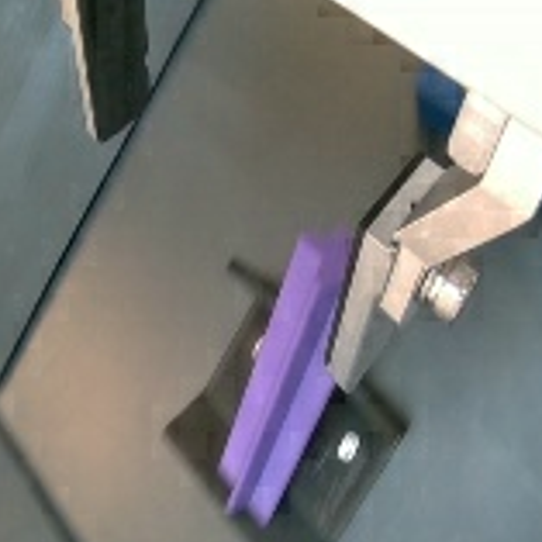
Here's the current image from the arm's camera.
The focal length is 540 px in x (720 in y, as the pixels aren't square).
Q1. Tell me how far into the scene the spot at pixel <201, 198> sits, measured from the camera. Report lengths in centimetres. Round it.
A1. ~41 centimetres.

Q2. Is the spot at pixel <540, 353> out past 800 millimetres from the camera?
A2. Nope.

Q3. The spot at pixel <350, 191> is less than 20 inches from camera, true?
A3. Yep.

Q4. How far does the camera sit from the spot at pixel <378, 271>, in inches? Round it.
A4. ~5 inches.

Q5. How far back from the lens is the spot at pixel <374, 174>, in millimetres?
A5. ~378 millimetres.

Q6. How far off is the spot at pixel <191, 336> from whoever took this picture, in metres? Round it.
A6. ~0.40 metres.

